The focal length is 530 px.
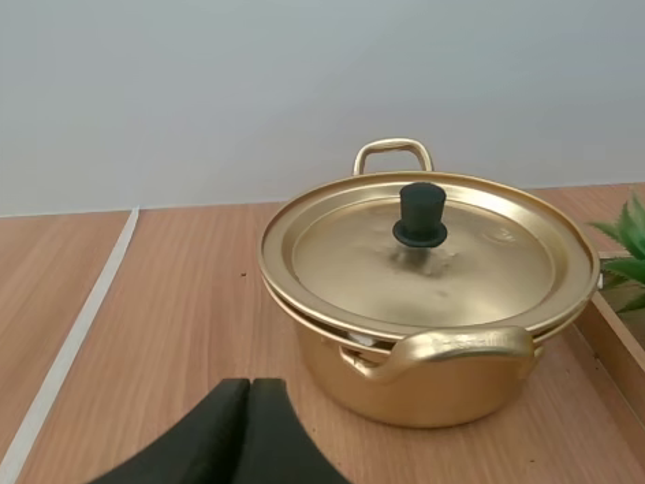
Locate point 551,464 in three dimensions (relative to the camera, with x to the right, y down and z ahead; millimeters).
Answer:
(107, 104, 245)

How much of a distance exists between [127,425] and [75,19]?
305 mm

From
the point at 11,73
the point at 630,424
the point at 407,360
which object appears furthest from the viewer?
the point at 11,73

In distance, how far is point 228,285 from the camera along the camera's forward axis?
381mm

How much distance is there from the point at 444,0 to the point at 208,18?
179 mm

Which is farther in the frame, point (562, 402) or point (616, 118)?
point (616, 118)

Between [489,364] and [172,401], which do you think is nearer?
[489,364]

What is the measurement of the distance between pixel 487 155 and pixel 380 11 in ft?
0.51

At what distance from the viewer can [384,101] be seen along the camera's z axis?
1.465 feet

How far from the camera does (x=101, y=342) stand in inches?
13.06

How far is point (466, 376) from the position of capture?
0.22 metres

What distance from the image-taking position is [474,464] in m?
0.25

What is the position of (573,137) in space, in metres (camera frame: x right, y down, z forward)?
(0.218, -0.091, 0.470)

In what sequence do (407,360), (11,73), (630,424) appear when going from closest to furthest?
1. (407,360)
2. (630,424)
3. (11,73)

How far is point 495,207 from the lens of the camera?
1.043ft

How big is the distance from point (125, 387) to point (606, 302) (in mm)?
281

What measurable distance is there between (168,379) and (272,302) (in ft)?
0.29

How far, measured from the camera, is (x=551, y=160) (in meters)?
0.48

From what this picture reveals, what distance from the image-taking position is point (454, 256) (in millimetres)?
265

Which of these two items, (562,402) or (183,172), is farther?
(183,172)

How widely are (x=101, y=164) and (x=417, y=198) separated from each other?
31.6 centimetres

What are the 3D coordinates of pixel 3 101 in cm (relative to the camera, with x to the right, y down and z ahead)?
(-26.1, -11.5, 42.9)

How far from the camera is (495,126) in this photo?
1.516 ft
